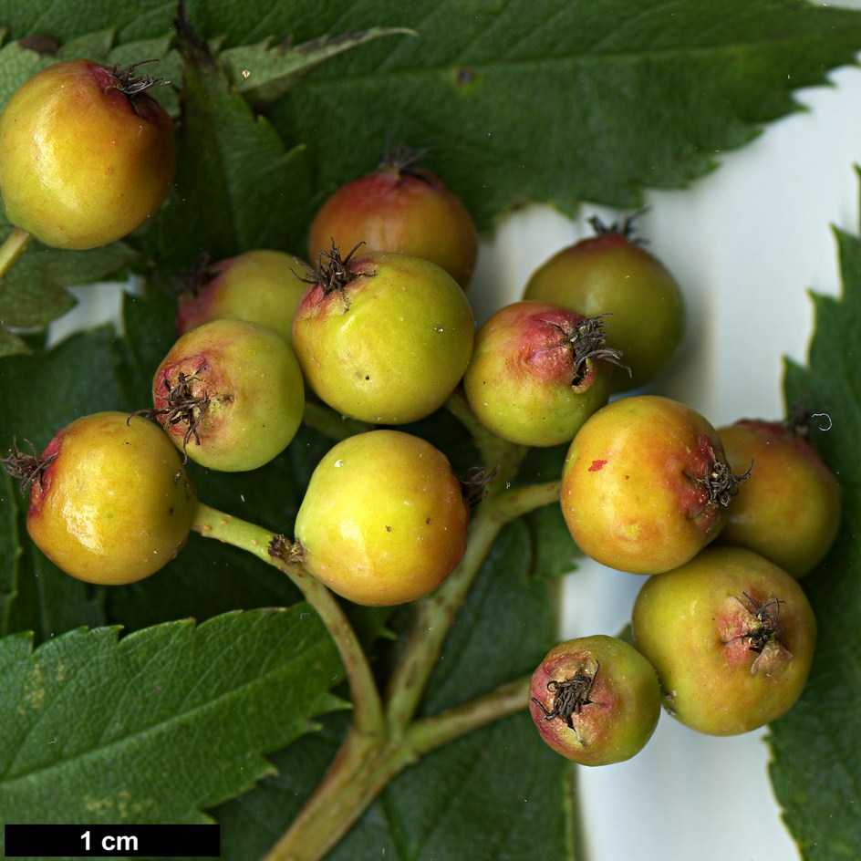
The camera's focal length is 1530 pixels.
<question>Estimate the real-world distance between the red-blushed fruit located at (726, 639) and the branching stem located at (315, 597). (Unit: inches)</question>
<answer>0.7</answer>
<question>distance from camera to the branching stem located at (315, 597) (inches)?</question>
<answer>2.8</answer>
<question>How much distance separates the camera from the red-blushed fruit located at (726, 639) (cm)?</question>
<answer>6.6</answer>
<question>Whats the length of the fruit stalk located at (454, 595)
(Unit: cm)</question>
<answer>1.4</answer>
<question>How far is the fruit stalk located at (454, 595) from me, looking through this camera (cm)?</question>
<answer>7.7</answer>
